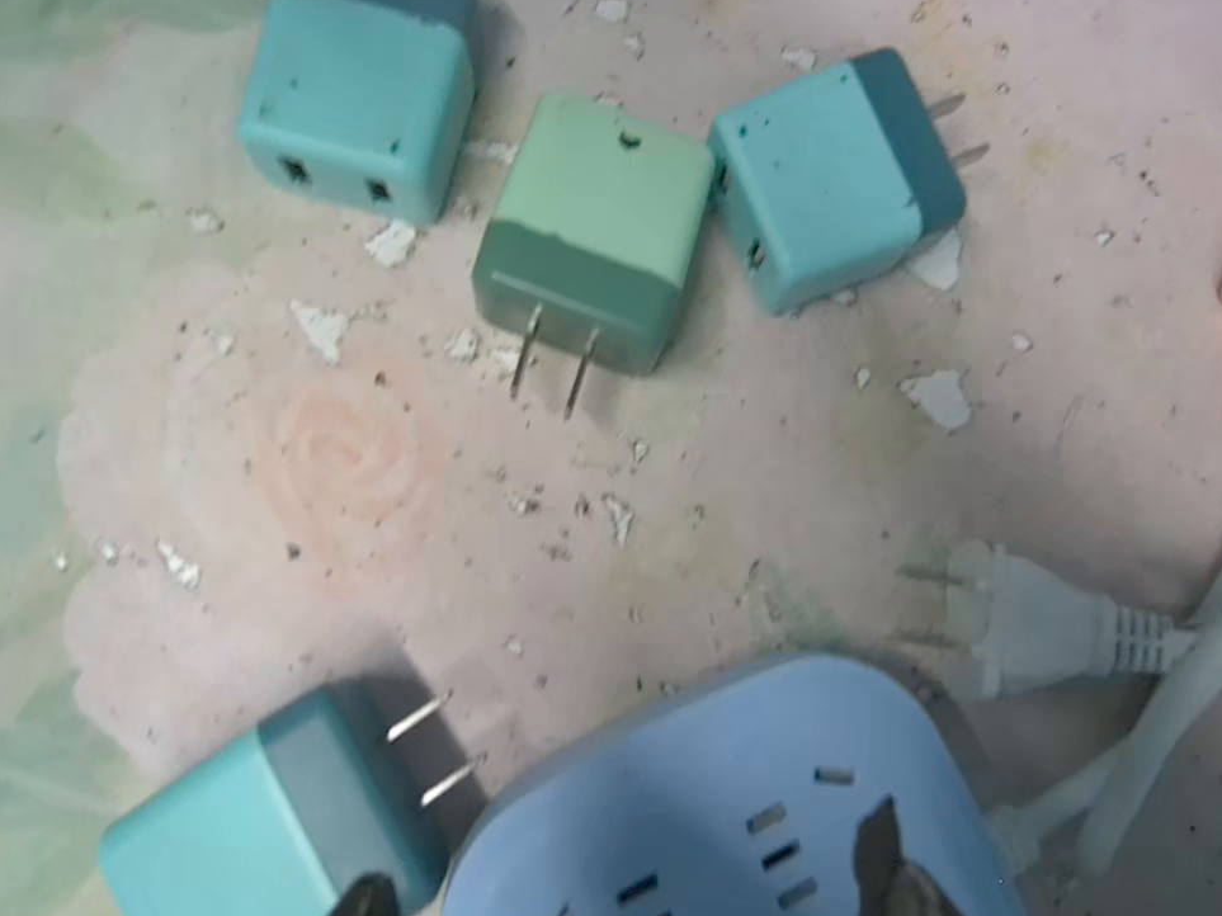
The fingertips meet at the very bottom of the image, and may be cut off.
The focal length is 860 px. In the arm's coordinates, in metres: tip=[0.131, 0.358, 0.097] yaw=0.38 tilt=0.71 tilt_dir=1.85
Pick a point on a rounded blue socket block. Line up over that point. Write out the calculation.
Rounded blue socket block: at (669, 846)
Spot straight below the gripper: (596, 812)
Error right in the image ≈ 0.013 m
Error up in the image ≈ -0.005 m
Image right, in the arm's axes = (cos(yaw), sin(yaw)) = (cos(0.38), sin(0.38)) = (0.929, 0.371)
Image up, in the arm's axes = (-sin(yaw), cos(yaw)) = (-0.371, 0.929)
Move = error right × image right + error up × image up = 0.013 × (0.929, 0.371) + (-0.005) × (-0.371, 0.929) = (0.014, 0.000) m
Goal = tip + move = (0.131, 0.358) + (0.014, 0.000) = (0.145, 0.358) m
Distance to move = √(0.014² + 0.000²) = 0.014 m
Lined up already (within 0.02 m)? 0.014 < 0.02, so yes
